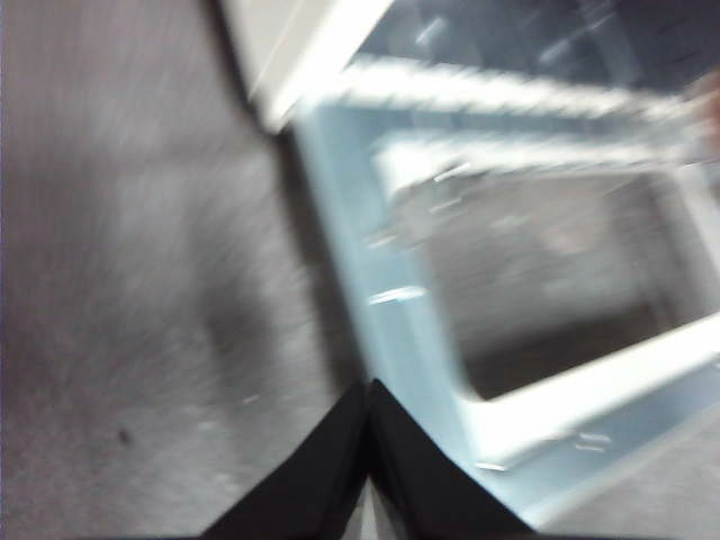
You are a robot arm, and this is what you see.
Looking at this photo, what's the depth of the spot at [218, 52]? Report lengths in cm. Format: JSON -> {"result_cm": 23.0}
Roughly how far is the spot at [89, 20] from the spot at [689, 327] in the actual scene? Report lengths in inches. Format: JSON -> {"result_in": 12.4}
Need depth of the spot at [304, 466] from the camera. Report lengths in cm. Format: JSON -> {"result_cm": 8.3}
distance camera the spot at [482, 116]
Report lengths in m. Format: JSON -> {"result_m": 0.247}
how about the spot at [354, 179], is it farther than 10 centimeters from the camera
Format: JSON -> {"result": true}
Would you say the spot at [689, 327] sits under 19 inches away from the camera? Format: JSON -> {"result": true}
